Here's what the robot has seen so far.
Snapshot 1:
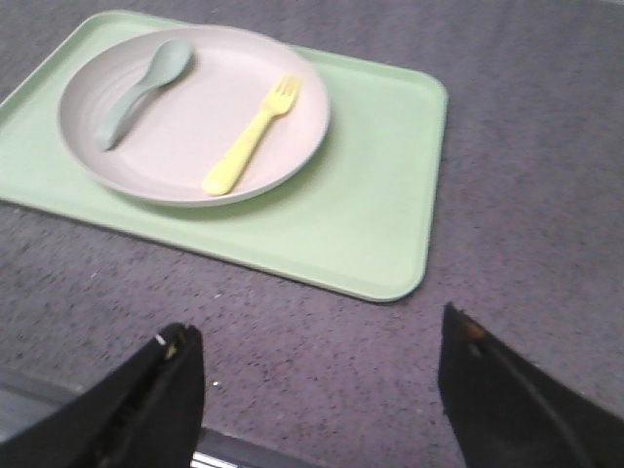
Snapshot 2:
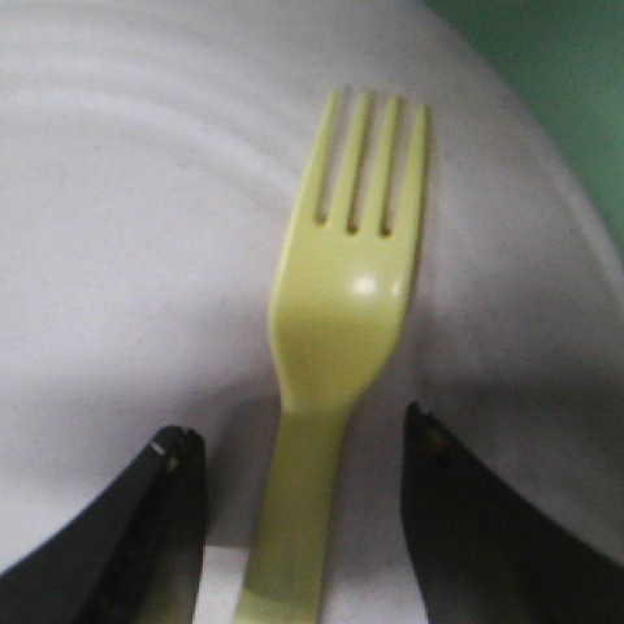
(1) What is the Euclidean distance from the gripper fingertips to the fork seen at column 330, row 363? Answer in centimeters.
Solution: That's about 2.0cm.
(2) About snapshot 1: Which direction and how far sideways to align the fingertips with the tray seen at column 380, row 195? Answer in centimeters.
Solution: My estimate is 5.4cm right.
